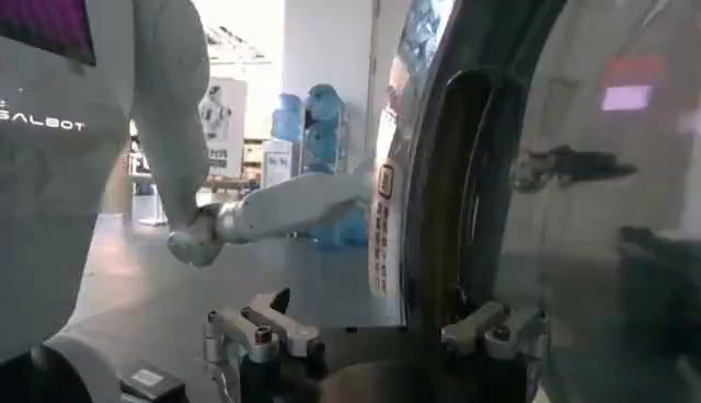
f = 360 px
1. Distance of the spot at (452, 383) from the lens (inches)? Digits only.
5.1
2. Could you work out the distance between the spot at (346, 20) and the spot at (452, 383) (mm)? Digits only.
4360
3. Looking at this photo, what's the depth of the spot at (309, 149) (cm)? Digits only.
390.0
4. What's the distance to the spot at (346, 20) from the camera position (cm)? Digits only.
394.0
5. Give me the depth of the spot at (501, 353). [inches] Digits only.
5.4
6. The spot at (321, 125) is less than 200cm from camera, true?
Nope
